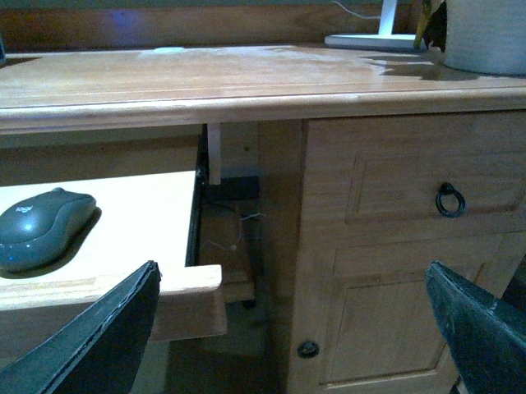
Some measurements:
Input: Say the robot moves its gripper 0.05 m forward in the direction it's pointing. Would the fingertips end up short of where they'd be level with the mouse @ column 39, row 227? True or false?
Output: true
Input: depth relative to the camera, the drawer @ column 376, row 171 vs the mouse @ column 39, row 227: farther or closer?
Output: farther
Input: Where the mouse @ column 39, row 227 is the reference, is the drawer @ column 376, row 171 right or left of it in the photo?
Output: right
